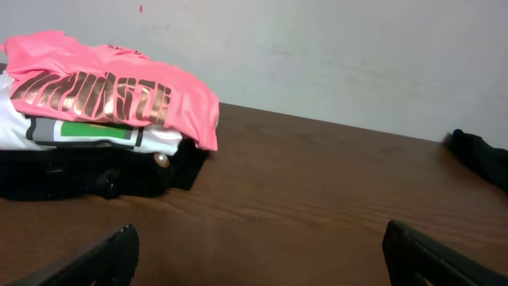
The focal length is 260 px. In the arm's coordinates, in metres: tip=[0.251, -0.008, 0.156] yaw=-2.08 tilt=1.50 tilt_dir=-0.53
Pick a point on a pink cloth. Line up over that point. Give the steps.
Pink cloth: pixel (99, 83)
Spot straight below the gripper: below the image
Gap right in the image ≈ -0.173 m
Gap up in the image ≈ 0.225 m
Image right, in the arm's axes = (cos(yaw), sin(yaw)) = (cos(-2.08), sin(-2.08)) = (-0.487, -0.873)
Image up, in the arm's axes = (-sin(yaw), cos(yaw)) = (0.873, -0.487)
Move = gap right × image right + gap up × image up = -0.173 × (-0.487, -0.873) + 0.225 × (0.873, -0.487) = (0.281, 0.041) m
New position = tip + move = (0.251, -0.008) + (0.281, 0.041) = (0.532, 0.033) m
Length of the move = √(0.281² + 0.041²) = 0.284 m
Lined up to begin with (within 0.02 m)? 0.284 ≥ 0.02, so no
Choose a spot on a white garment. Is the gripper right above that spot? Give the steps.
White garment: pixel (32, 133)
Spot straight below the gripper: below the image
Gap right in the image ≈ -0.213 m
Gap up in the image ≈ 0.168 m
Image right, in the arm's axes = (cos(yaw), sin(yaw)) = (cos(-2.08), sin(-2.08)) = (-0.487, -0.873)
Image up, in the arm's axes = (-sin(yaw), cos(yaw)) = (0.873, -0.487)
Move = gap right × image right + gap up × image up = -0.213 × (-0.487, -0.873) + 0.168 × (0.873, -0.487) = (0.250, 0.104) m
New position = tip + move = (0.251, -0.008) + (0.250, 0.104) = (0.501, 0.096) m
Length of the move = √(0.250² + 0.104²) = 0.271 m
Lined up (within 0.02 m)? 0.271 ≥ 0.02, so no
